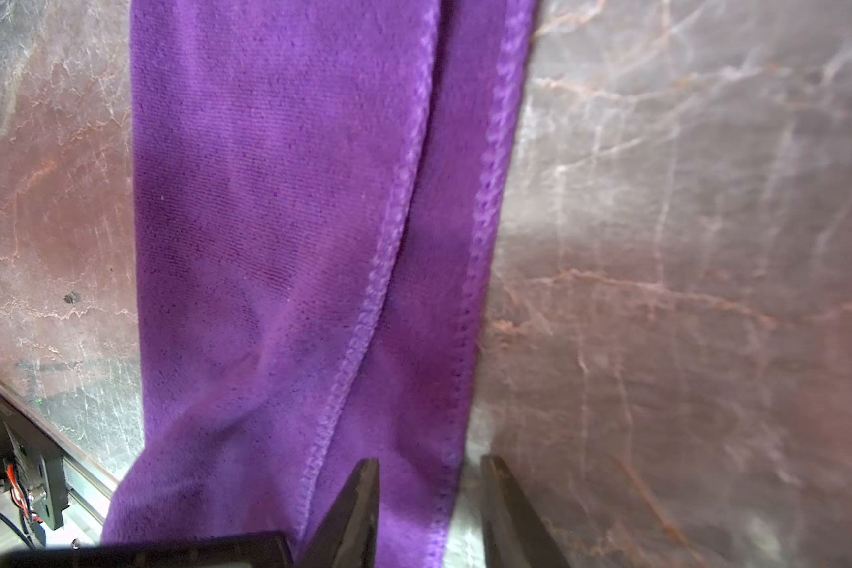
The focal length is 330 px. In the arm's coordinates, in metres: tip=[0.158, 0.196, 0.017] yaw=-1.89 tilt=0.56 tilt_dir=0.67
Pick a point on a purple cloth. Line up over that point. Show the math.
Purple cloth: pixel (317, 119)
Where the gripper would land: (440, 461)
Gap right in the picture ≈ -0.043 m
Gap up in the picture ≈ 0.098 m
Picture right, in the arm's axes = (cos(yaw), sin(yaw)) = (cos(-1.89), sin(-1.89)) = (-0.314, -0.949)
Picture up, in the arm's axes = (-sin(yaw), cos(yaw)) = (0.949, -0.314)
Move = gap right × picture right + gap up × picture up = -0.043 × (-0.314, -0.949) + 0.098 × (0.949, -0.314) = (0.107, 0.010) m
Target = tip + move = (0.158, 0.196) + (0.107, 0.010) = (0.265, 0.206) m
Length of the move = √(0.107² + 0.010²) = 0.107 m
Lined up to begin with (within 0.02 m)? 0.107 ≥ 0.02, so no
